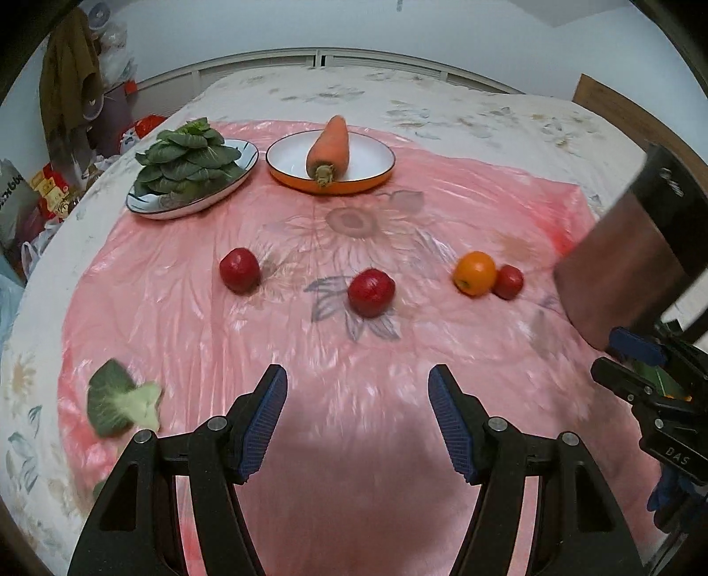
For this image, determine the depth of the surface at x=205, y=331. Answer in metres.
about 0.177 m
From the camera, how far is the surface at x=559, y=260? Answer in metres.
about 0.289 m
Work out how far the surface at x=519, y=230 is from the camera's viewpoint. Answer in metres.
about 0.294 m
which is deeper the surface at x=234, y=380 or the surface at x=228, y=311
the surface at x=228, y=311
From the camera, how far is the surface at x=204, y=404? Answer in metres.
about 0.148 m
How far is the surface at x=346, y=430 from me, looking through this camera? Answer in metres.
about 0.154 m
